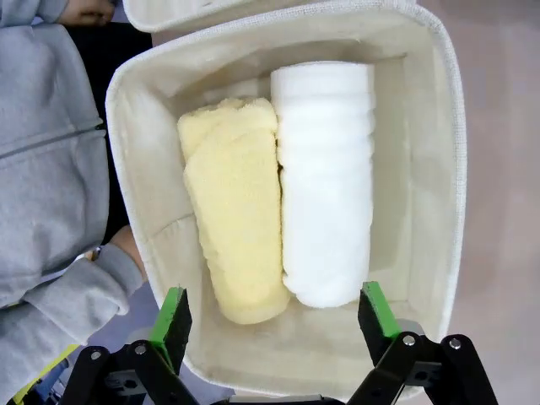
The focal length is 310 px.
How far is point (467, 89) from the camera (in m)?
0.231
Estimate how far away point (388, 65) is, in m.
0.245
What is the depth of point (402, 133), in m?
0.263
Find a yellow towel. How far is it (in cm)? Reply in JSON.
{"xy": [228, 138], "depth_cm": 21.3}
